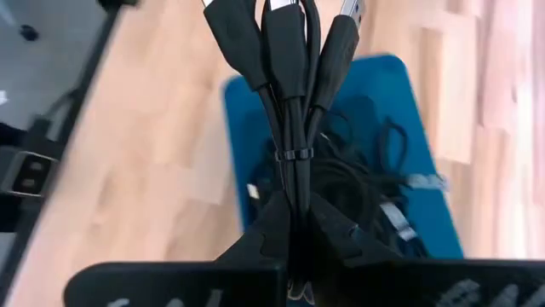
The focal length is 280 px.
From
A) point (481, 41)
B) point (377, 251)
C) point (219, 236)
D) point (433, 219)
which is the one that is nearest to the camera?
point (377, 251)

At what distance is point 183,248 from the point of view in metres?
0.299

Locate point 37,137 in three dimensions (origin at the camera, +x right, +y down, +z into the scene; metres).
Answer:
(-0.252, -0.020, 0.294)

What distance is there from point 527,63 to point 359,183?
0.293 metres

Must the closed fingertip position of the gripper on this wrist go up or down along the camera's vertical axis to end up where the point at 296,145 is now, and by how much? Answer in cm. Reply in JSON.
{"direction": "up", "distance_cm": 2.2}

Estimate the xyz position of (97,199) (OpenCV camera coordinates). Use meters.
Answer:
(-0.197, 0.049, 0.311)

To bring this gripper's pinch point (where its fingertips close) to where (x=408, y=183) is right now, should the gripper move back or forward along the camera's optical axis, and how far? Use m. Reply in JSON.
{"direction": "forward", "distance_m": 0.171}

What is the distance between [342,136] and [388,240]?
11.4 centimetres

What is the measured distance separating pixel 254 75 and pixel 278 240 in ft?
0.190

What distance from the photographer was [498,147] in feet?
1.062

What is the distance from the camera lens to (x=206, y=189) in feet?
1.028

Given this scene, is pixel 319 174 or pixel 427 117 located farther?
pixel 427 117

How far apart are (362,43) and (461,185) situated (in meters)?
0.211

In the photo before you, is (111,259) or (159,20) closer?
(111,259)

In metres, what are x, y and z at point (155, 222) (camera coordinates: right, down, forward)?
(-0.128, 0.073, 0.305)

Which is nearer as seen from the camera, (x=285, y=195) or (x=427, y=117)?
(x=285, y=195)

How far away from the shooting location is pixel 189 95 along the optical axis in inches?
13.41

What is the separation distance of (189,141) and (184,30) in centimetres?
15.4

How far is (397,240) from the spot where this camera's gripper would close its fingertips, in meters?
0.197

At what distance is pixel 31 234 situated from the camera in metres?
0.302

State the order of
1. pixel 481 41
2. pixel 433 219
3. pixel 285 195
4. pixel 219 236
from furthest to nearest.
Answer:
pixel 481 41 > pixel 219 236 > pixel 433 219 > pixel 285 195

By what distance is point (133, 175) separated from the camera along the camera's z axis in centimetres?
31.7

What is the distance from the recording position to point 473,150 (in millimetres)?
323

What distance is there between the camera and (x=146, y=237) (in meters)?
0.301

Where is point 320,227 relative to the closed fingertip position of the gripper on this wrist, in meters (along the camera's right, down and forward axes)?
(0.003, 0.001, -0.033)

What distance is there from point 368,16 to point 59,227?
456 mm

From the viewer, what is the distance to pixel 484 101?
337 mm
